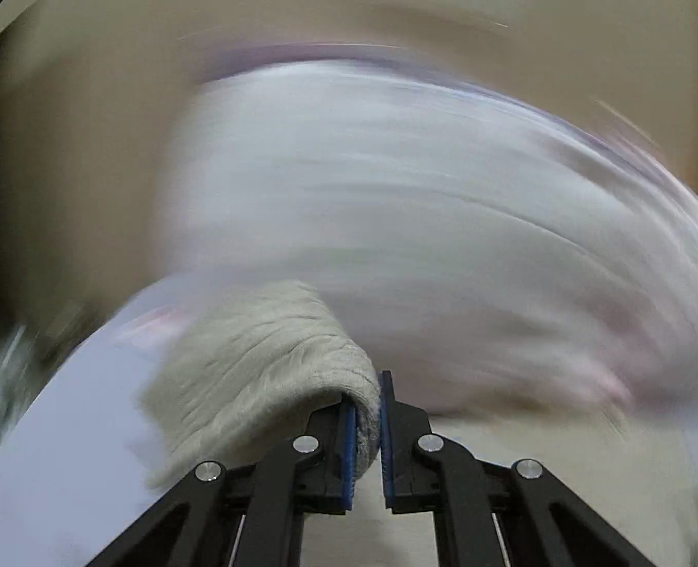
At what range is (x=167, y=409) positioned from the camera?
128 millimetres

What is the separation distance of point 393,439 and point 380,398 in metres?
0.02

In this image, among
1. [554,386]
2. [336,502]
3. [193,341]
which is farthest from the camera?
[554,386]

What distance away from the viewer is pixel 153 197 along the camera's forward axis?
0.36m

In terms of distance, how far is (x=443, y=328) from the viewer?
0.726ft

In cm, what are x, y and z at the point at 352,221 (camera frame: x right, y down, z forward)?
(0.2, -4.2, 21.0)

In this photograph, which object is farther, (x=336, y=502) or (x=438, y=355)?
(x=438, y=355)

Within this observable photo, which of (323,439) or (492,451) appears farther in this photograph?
(492,451)

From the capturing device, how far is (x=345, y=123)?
0.20 meters

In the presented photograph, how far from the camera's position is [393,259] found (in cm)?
21.2

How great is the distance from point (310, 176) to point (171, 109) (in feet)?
0.90

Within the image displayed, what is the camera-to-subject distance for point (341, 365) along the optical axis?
98 millimetres

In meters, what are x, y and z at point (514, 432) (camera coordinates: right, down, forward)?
(0.152, 0.135, 0.241)

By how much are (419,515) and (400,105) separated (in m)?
0.30

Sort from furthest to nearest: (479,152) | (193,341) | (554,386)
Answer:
(554,386), (479,152), (193,341)

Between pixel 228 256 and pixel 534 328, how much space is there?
247 millimetres

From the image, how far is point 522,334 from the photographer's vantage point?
22.9cm

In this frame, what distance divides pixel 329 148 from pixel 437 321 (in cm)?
14.3

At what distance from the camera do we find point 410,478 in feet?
0.20

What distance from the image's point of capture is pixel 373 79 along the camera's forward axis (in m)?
0.20

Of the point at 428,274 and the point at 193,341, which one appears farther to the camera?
the point at 428,274

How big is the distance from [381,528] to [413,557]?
0.03 m

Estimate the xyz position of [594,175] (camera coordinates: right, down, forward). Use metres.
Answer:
(0.221, -0.105, 0.215)
